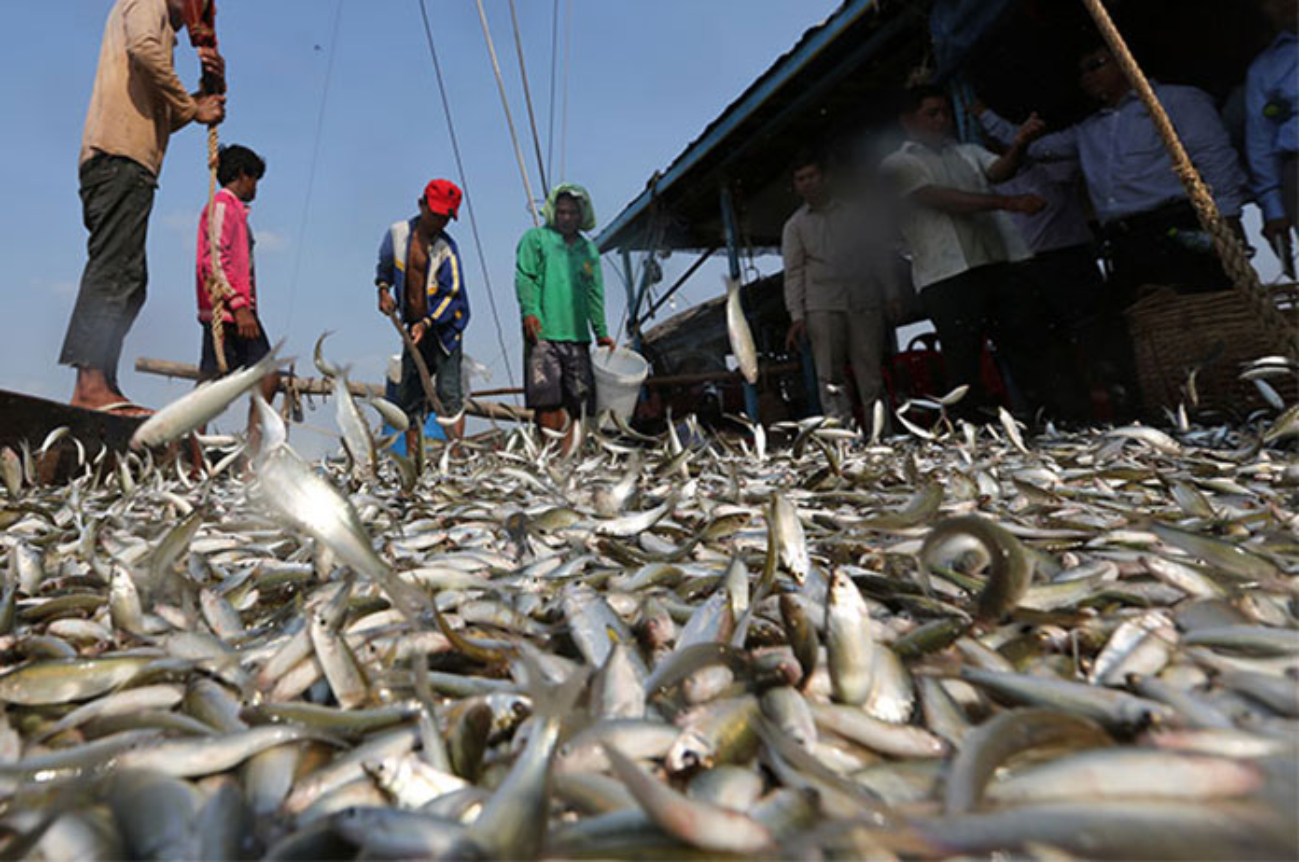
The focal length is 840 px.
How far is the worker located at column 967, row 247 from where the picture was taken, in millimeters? ~3550 mm.
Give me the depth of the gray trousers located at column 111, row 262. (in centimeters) ~318 cm.
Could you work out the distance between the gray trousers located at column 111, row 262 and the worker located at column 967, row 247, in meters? ~3.42 m.
